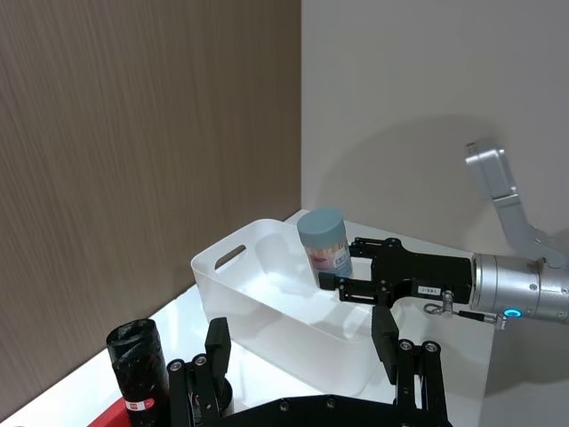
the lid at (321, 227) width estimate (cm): 4.7
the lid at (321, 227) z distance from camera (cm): 35.5
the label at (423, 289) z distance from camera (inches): 13.7
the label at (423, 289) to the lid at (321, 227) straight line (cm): 11.9
